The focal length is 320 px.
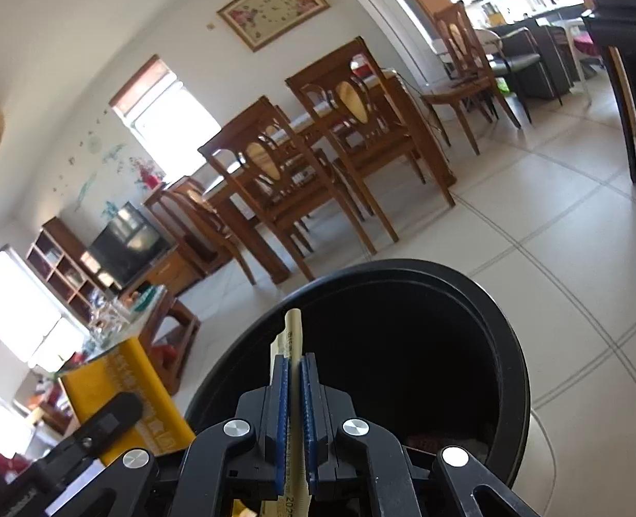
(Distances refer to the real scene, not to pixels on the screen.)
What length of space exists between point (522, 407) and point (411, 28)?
3374 mm

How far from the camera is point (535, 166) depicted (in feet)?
4.790

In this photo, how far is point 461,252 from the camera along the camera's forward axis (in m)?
1.337

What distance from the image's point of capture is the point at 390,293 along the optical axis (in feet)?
0.868

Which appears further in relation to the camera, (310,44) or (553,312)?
(310,44)

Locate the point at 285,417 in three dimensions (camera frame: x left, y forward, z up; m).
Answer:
(0.009, 0.090, -0.049)

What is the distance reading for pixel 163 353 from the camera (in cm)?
199.3

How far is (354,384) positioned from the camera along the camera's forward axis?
11.87 inches

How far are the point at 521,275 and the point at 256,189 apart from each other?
4.492ft

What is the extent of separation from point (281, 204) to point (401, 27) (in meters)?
2.348

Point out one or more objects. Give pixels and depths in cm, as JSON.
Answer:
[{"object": "pale cream wrapper", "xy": [294, 327], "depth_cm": 14.1}]

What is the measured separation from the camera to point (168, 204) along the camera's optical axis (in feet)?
10.708

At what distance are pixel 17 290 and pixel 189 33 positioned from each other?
13.022 feet

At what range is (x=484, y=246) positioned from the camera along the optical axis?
1273mm

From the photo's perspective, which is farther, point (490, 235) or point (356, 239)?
point (356, 239)

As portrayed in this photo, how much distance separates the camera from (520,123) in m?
1.907

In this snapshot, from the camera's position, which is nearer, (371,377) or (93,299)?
(371,377)

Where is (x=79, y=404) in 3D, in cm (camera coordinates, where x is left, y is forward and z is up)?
(13.9, 13.4, -8.3)
